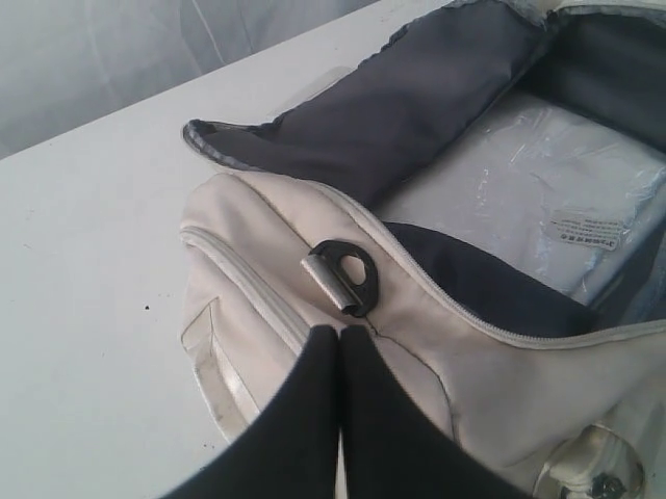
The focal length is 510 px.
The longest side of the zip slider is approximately forty-five millimetres.
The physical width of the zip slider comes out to thirty-one millimetres.
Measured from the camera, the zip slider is two hundred sixty-four millimetres away.
